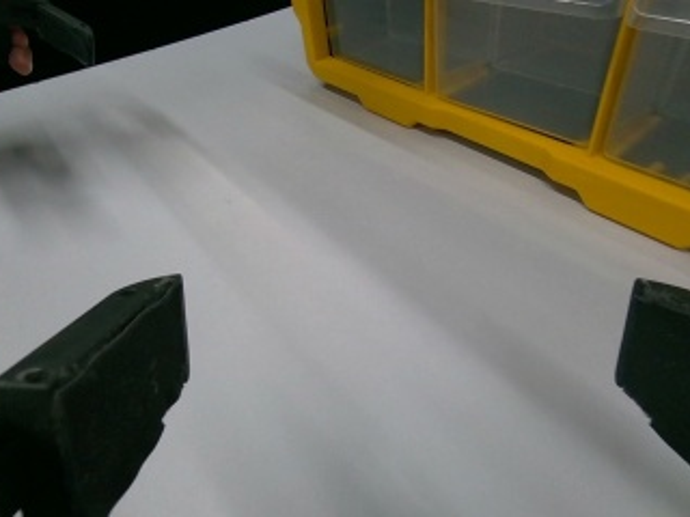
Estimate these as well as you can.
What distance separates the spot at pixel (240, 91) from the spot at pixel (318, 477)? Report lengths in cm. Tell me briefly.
Just about 35.5 cm.
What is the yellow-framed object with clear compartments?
It looks like a storage organizer with clear plastic bins.
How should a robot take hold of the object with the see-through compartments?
Grip its sturdy frame, not the clear plastic.
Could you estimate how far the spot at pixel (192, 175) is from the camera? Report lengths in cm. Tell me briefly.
Depth: 32.3 cm.
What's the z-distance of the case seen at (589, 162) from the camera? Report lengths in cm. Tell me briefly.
Somewhere near 24.3 cm.
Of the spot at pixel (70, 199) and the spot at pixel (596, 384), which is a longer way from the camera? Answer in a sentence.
It's the spot at pixel (70, 199).
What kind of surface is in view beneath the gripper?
A plain, pale tabletop.
